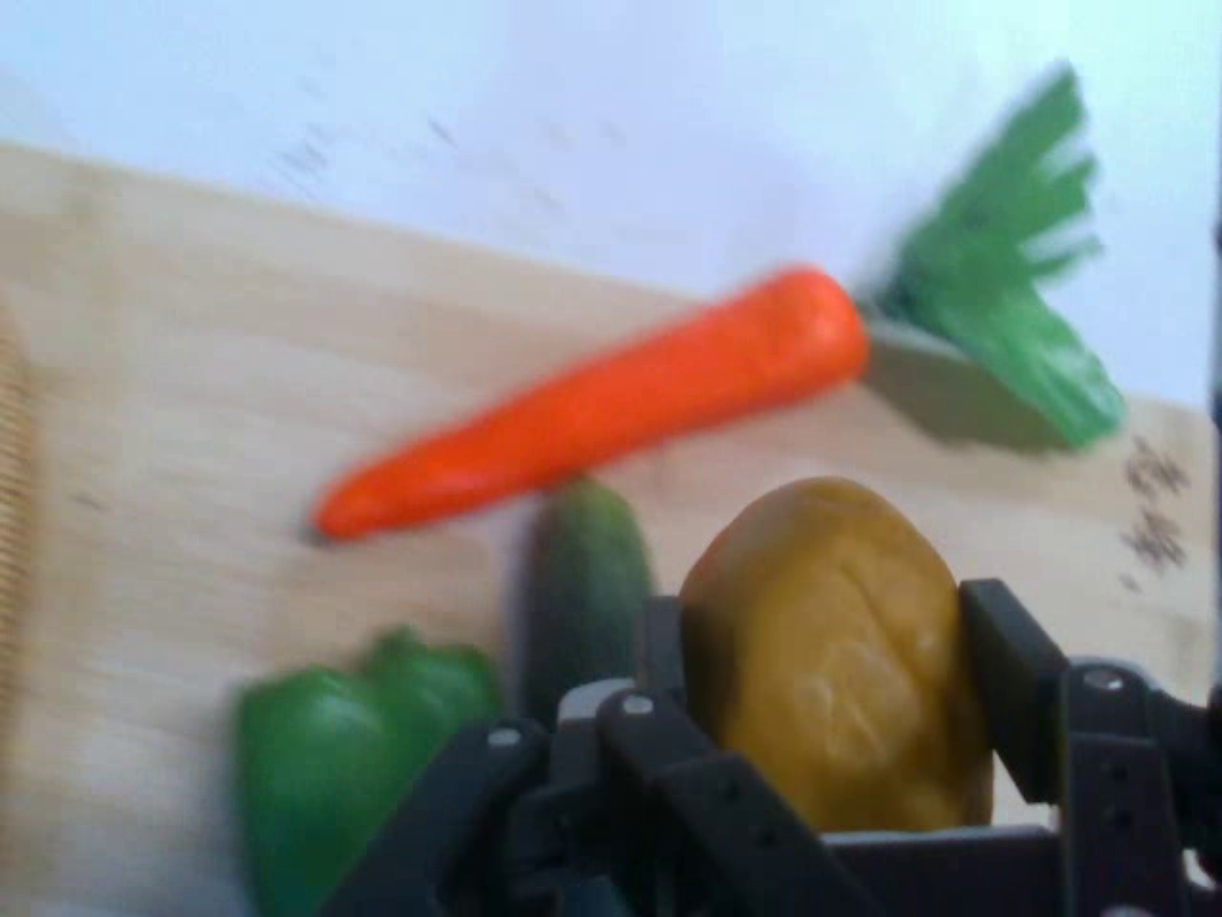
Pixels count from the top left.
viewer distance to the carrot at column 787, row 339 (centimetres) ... 34
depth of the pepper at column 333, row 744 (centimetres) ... 27
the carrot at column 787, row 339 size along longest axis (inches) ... 7
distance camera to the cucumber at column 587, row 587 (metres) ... 0.32
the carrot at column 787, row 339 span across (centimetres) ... 3
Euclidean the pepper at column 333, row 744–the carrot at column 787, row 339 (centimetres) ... 17
